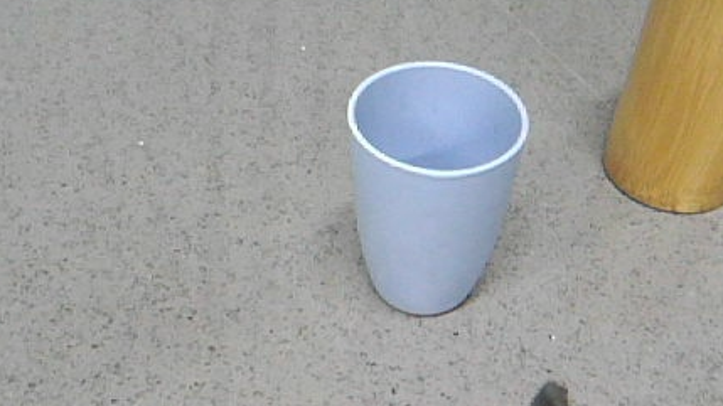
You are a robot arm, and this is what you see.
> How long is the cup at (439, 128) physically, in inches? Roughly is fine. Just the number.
5
